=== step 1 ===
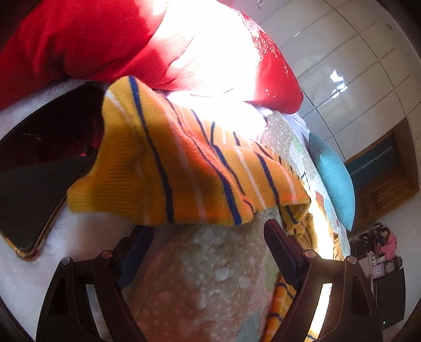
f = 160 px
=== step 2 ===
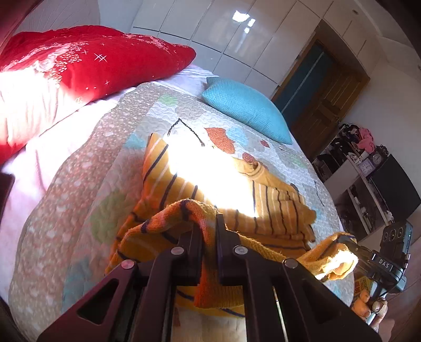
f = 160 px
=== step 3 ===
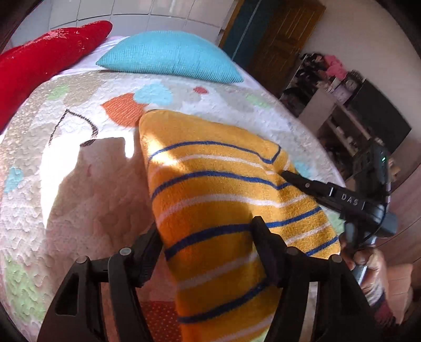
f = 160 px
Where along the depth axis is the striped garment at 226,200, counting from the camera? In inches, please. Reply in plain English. It's roughly 4.8 in from the lens.
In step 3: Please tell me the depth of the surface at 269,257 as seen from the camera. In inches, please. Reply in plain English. It's roughly 3.0 in from the lens.
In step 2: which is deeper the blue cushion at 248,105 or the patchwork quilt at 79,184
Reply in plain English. The blue cushion is deeper.
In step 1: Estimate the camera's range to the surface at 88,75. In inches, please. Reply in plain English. Roughly 3.6 in.
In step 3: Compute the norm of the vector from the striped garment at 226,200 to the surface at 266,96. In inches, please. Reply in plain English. ~21.8 in
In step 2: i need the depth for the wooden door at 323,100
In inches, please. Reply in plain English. About 89.5 in.
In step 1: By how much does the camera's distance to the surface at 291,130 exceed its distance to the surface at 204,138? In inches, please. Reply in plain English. The surface at 291,130 is 14.3 in farther back.
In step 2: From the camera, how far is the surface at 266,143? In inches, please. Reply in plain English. Its depth is about 22.9 in.
